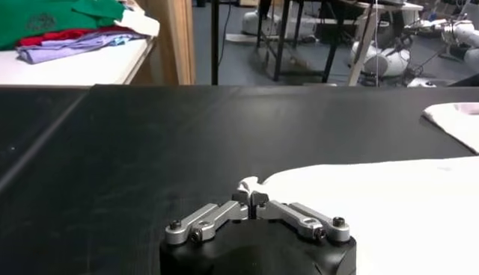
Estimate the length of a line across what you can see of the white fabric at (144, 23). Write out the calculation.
True size ≈ 9.2 cm
Edge pixels: (123, 16), (158, 29)
Size in pixels = √((158 - 123)² + (29 - 16)²) = 37 px
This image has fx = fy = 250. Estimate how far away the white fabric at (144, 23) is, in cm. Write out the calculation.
Depth = focal length × true size / size in pixels = 250 × 9.2 / 37 = 62.2 cm
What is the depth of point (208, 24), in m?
3.910
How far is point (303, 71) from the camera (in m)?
2.475
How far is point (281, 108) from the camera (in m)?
0.388
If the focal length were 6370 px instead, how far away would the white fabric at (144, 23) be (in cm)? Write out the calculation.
Depth = focal length × true size / size in pixels = 6370 × 9.2 / 37 = 1583.9 cm
